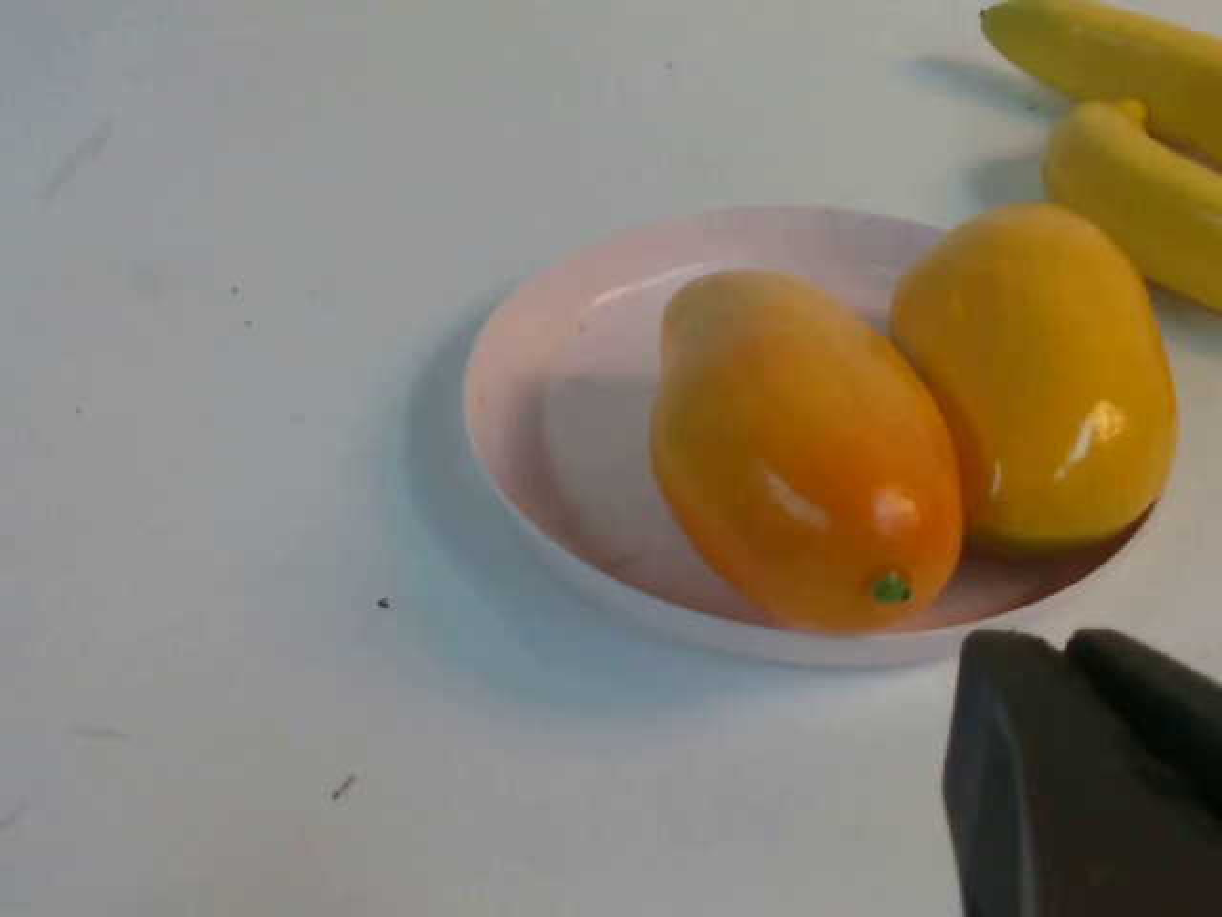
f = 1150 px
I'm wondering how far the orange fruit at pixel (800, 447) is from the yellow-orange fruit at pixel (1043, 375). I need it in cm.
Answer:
About 6.7cm.
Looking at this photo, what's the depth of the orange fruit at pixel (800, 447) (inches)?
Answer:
It's roughly 9.2in from the lens.
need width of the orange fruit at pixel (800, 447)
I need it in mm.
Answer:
Probably around 65mm.
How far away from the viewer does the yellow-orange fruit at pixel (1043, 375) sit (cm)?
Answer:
Looks like 26.0cm.
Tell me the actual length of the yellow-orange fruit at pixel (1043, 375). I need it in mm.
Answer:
close to 89mm
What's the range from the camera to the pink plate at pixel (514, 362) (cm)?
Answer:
Maybe 33.7cm.
